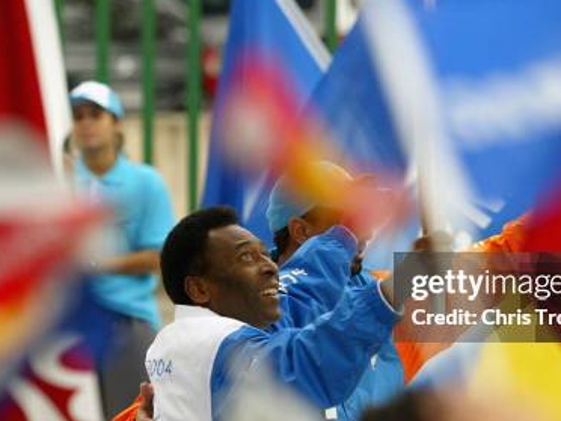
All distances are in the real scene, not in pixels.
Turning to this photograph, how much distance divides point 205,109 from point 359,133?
11418 mm

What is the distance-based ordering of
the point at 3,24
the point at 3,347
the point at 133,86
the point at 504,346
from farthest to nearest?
the point at 133,86 → the point at 3,24 → the point at 504,346 → the point at 3,347

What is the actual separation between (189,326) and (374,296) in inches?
28.4

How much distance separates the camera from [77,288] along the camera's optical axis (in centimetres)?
664

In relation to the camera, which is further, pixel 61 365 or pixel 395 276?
pixel 395 276

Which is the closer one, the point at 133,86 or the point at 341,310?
the point at 341,310

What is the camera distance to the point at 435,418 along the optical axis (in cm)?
571

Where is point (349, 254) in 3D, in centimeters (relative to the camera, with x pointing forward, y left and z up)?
(1176, -17, -11)

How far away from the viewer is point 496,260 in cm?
1016

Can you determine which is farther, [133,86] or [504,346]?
[133,86]

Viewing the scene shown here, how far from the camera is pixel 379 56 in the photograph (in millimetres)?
10584

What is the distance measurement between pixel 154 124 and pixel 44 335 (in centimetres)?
1280

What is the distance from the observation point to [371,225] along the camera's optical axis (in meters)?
11.6

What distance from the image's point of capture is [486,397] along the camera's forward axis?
5753 mm

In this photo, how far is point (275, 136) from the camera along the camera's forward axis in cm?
1619

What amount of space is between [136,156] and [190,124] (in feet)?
9.34

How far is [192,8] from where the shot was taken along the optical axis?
60.6 feet

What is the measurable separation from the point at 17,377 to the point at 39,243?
0.47 meters

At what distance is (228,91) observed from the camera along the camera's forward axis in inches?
675

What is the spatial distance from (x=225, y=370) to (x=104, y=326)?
3222mm

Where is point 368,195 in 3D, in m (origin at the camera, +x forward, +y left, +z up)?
(11.37, -0.21, 0.04)

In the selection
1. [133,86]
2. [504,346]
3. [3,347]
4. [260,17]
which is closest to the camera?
[3,347]

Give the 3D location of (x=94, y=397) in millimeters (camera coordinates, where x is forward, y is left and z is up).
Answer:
(8371, 328, -329)
